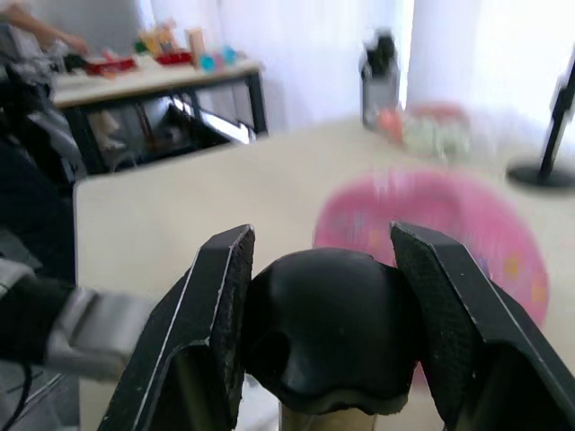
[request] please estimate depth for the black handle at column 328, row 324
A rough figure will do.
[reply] 3 inches.
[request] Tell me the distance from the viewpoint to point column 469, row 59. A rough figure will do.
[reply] 29 inches.
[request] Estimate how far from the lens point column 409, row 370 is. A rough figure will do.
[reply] 3 inches.
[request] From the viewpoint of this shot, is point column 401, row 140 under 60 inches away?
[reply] Yep.
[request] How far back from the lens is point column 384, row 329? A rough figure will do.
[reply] 3 inches.
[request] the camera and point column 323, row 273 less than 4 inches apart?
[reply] Yep.
